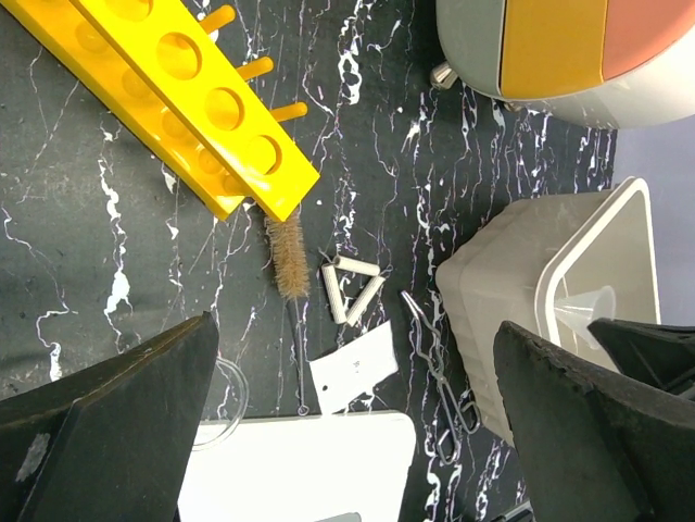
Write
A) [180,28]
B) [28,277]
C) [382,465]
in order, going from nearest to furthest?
[180,28] → [28,277] → [382,465]

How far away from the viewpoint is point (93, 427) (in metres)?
0.082

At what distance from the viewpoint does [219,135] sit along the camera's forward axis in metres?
0.245

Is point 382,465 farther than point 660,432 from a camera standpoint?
Yes

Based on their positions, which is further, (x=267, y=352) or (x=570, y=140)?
(x=570, y=140)

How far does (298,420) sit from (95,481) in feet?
1.089

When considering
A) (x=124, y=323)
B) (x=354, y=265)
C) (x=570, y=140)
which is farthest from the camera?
(x=570, y=140)

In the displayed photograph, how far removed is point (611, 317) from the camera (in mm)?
568

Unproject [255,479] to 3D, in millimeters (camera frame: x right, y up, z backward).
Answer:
(-74, -175, -377)

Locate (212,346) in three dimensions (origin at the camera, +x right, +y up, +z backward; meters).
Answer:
(-0.042, -0.027, -0.148)

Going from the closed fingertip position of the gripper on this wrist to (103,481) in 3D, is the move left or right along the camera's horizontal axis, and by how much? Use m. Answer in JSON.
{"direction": "left", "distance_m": 0.045}

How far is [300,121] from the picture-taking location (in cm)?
37.8

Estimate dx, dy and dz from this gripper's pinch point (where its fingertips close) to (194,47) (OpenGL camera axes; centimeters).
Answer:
(-7.7, 12.5, -8.5)

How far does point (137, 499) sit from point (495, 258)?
400 mm

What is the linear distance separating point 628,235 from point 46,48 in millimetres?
536

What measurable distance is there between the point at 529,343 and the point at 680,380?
0.339m

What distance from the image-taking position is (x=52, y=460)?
0.071 meters

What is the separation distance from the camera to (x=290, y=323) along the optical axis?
1.293 feet

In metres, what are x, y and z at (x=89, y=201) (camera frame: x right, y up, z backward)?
(-0.159, 0.037, -0.292)

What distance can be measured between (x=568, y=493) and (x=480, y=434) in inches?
21.35

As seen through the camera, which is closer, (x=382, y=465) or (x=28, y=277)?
(x=28, y=277)

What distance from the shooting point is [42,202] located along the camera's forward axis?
0.911 feet

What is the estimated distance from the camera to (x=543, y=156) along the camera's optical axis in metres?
0.605

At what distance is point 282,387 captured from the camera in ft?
1.305

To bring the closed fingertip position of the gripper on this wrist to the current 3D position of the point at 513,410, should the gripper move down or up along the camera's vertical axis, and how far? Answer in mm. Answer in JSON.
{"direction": "down", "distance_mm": 22}

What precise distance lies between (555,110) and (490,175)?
0.149 metres

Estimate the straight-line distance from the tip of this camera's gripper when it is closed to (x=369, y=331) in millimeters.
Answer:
305
